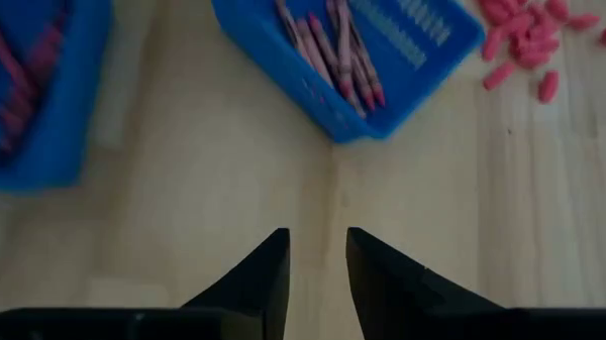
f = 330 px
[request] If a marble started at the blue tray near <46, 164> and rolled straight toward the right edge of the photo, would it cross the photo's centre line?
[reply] yes
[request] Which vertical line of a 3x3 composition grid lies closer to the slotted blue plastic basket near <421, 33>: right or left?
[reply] right
